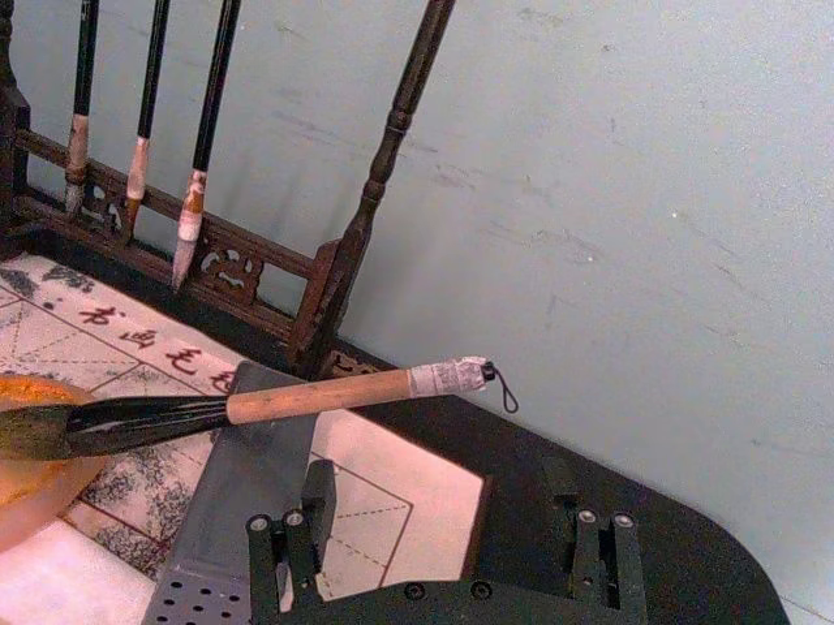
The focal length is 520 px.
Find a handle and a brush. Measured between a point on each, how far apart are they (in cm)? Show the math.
Handle: at (461, 374), depth: about 21.3 cm
Brush: at (192, 207), depth: about 30.5 cm
Difference in the image plane: about 17.6 cm
Depth difference = 30.5 - 21.3 = 9.2 cm
Distance = sqrt(difference in the image plane^2 + depth difference^2) = sqrt(17.6^2 + 9.2^2) = 19.9 cm
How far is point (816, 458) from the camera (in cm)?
39.3
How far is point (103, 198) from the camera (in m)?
0.33
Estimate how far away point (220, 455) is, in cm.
21.8
